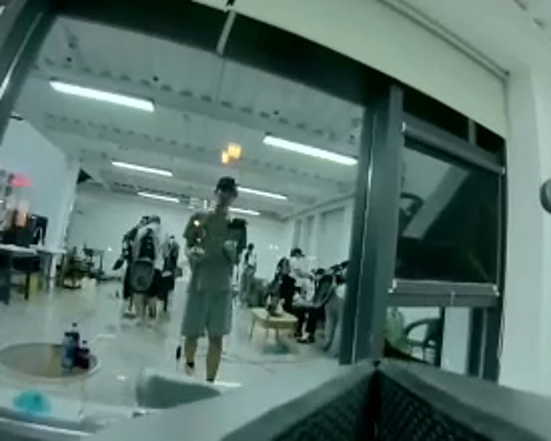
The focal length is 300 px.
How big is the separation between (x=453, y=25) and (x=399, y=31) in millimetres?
390

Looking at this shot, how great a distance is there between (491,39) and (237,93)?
2.570 meters

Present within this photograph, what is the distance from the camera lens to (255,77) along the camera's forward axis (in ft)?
9.477

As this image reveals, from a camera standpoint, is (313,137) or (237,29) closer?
(237,29)

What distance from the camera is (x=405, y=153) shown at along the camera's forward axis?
4.503ft

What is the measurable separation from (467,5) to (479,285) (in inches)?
61.59

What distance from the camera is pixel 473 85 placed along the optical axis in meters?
1.422

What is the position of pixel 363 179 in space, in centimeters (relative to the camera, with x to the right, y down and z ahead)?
(41.7, -20.0, 140.4)

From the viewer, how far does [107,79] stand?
3.268m

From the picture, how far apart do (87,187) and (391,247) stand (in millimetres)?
5331

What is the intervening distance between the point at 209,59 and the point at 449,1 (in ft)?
7.127

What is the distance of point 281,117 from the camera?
11.974 ft

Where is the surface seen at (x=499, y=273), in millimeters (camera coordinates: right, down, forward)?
(1267, 324, 1411)

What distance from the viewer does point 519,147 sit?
4.598 ft

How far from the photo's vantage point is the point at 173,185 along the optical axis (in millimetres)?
5227

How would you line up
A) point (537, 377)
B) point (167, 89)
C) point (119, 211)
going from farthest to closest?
point (119, 211)
point (167, 89)
point (537, 377)

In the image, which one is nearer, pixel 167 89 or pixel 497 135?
pixel 497 135

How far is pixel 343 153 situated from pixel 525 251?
2.522 metres

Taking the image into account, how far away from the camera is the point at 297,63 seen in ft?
4.728

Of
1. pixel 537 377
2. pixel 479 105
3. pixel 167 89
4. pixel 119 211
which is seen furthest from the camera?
pixel 119 211

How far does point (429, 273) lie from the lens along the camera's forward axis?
53.77 inches

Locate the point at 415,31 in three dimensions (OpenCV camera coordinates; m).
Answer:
(0.693, -1.029, 1.329)
